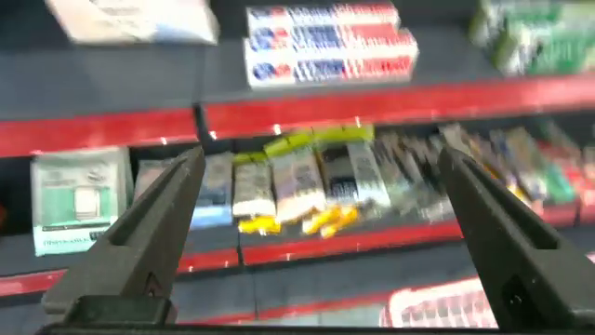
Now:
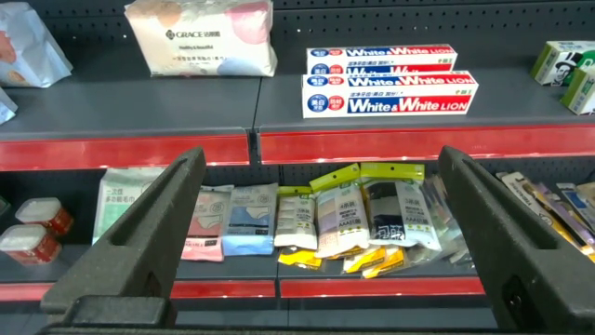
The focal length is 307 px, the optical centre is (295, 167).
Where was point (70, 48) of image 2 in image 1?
out of view
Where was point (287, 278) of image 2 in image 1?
[250, 245]
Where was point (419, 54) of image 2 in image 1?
[362, 12]
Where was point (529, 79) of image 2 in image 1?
[465, 41]
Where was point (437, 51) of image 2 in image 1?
[379, 9]
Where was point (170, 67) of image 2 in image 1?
[95, 34]
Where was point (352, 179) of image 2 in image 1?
[306, 142]
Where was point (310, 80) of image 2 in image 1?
[252, 44]
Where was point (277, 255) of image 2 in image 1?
[237, 224]
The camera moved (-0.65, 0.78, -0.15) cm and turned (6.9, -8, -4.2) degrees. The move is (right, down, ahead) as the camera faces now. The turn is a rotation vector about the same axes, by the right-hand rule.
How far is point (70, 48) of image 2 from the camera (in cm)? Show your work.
Match in image 1: out of view, so can't triangulate
Estimated depth ~ 57.9 cm
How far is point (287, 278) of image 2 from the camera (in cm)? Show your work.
Match in image 1: (250, 245)
Lens distortion: small
Corrected for the turn = (250, 245) rotated by (-6.9, 8, 4.2) degrees = (285, 283)
Parallax in y = 283 - 278 = 5 px, too small to triangulate
Estimated depth ~ 68.1 cm
